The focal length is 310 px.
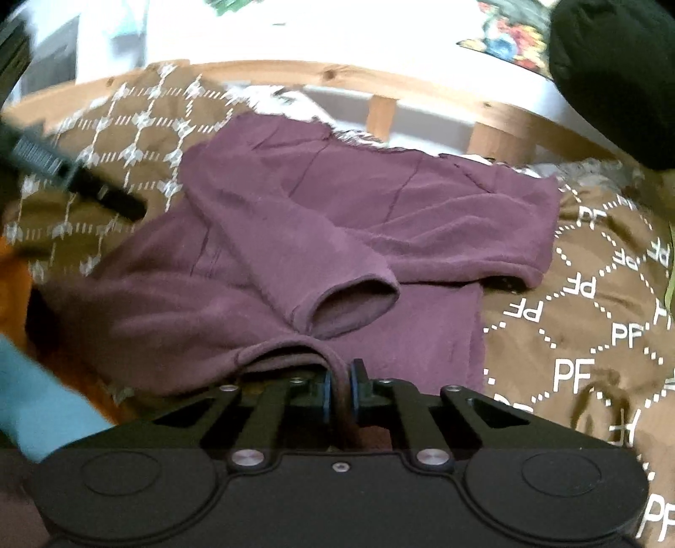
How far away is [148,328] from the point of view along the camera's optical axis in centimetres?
15.9

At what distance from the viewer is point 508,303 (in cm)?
25.1

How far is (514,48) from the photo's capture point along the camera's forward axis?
0.39 metres

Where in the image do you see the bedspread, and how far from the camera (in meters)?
[591,321], 0.208 meters

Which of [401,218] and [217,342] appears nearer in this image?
[217,342]

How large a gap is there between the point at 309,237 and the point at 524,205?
223 millimetres

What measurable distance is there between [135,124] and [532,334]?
563mm

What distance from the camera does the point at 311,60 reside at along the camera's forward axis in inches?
20.67

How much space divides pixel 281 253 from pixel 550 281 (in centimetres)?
25.0

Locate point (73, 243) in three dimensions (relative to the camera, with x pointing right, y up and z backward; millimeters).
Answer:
(-299, 53, -254)

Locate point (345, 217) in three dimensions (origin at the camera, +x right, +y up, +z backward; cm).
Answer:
(0.4, 7.7, -32.8)

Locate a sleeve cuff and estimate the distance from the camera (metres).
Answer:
(355, 304), 0.229 metres

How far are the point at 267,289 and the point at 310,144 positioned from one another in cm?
26.7

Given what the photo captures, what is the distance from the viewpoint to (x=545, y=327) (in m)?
0.22

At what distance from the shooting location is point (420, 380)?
0.612 ft

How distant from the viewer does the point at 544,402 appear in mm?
180

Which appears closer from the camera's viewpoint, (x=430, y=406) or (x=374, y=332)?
(x=430, y=406)

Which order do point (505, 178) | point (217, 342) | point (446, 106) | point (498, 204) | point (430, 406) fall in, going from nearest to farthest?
point (430, 406) < point (217, 342) < point (498, 204) < point (505, 178) < point (446, 106)

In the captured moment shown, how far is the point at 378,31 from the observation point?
456mm
